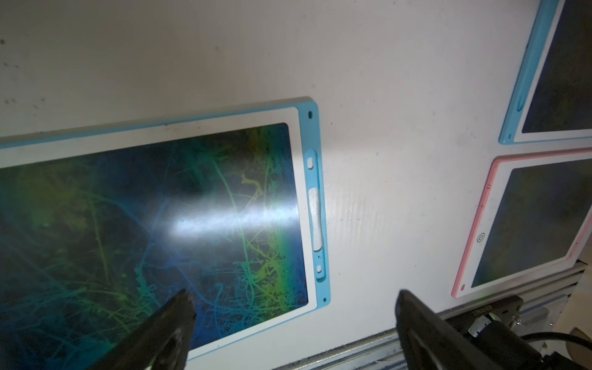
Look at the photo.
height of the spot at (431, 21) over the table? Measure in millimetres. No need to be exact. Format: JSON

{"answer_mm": 0}

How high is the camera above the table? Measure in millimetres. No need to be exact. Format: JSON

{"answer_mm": 148}

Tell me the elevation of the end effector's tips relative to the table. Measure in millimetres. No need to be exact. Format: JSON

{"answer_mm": 78}

